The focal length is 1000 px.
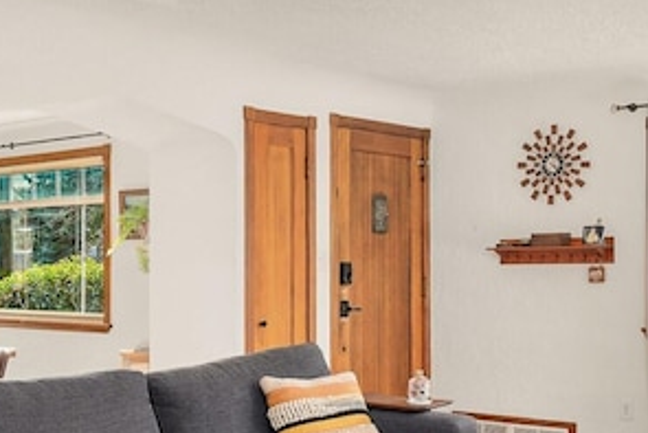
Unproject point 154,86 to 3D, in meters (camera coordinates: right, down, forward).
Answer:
(-0.81, -0.62, 4.95)

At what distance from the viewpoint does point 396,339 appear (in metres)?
6.55

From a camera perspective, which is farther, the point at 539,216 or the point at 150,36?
the point at 539,216

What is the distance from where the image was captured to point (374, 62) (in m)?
5.64

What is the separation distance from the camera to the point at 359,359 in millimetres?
6200

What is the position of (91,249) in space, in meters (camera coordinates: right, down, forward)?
(-1.90, 0.28, 8.33)

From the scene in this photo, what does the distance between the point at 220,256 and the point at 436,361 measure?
81.0 inches

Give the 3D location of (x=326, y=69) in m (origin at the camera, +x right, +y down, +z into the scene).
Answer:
(0.02, -0.83, 5.83)

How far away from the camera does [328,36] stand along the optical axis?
4.97 m

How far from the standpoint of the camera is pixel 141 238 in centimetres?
781

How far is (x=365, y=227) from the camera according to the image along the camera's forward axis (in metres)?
6.31

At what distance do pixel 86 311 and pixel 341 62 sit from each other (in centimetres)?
373

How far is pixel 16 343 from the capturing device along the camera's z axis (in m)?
8.70

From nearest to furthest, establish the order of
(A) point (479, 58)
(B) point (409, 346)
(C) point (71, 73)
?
(C) point (71, 73), (A) point (479, 58), (B) point (409, 346)

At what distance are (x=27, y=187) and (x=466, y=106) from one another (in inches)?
163

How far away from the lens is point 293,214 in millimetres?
5733

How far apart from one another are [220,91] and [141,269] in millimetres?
2879

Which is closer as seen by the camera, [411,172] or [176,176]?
[176,176]

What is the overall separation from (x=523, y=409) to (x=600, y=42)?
2.50 m

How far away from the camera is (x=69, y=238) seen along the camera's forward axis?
27.9 ft

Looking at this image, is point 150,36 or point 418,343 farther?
point 418,343

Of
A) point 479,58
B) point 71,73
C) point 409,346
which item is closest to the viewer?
point 71,73

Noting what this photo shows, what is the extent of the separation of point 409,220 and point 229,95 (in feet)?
6.05
